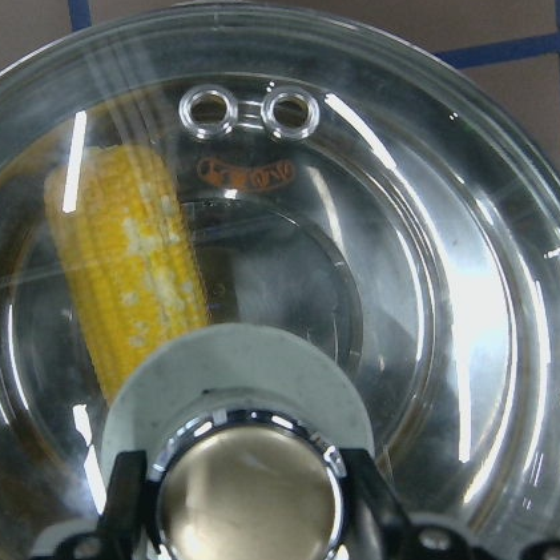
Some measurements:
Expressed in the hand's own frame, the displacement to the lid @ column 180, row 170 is 1.8 centimeters left, 8.3 centimeters up and 7.5 centimeters forward.
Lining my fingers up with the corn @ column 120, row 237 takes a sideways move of 3.9 centimeters left.
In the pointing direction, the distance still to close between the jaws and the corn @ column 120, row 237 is 7.2 centimeters.
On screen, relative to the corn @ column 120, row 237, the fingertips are lower.
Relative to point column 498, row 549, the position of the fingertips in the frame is higher.
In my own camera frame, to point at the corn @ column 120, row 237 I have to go up.
